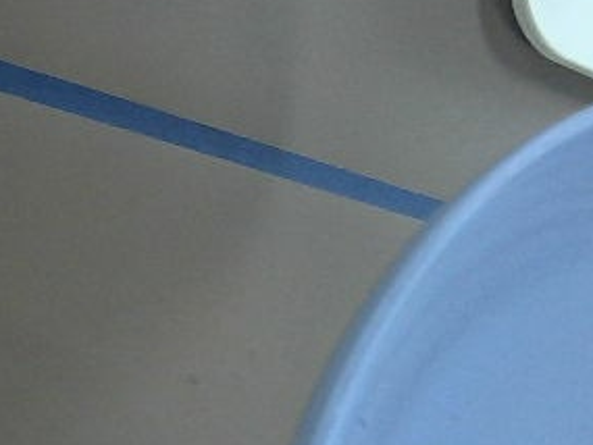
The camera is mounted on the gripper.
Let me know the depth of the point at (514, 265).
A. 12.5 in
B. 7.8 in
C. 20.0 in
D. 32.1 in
B. 7.8 in
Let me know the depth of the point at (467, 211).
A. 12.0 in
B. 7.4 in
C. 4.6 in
B. 7.4 in
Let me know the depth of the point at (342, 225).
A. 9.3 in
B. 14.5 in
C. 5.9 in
B. 14.5 in
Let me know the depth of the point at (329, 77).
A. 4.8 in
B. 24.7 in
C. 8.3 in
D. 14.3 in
D. 14.3 in
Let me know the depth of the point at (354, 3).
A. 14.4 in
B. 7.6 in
A. 14.4 in
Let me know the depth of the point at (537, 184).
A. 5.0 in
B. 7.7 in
B. 7.7 in
